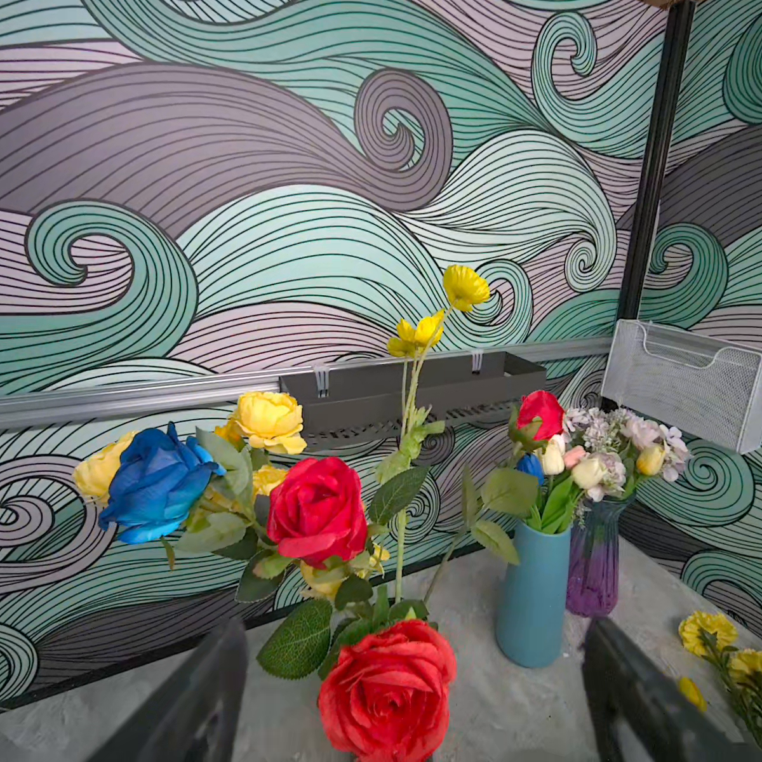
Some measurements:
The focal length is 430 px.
[request] Does the right side of the frame lie nearer to the grey basket at (699, 382) than the left side does?
[reply] yes
[request] Which vertical edge of the frame is not the closest one to the grey basket at (699, 382), right or left?
[reply] left
[request] Starting your eye at the big yellow rose at (267, 416) in the image and moving it to the blue vase at (530, 596), does your gaze move right or left?
[reply] right
[request] If a robot correctly reported which side of the big yellow rose at (267, 416) the blue vase at (530, 596) is on, what did it report, right or left?
[reply] right
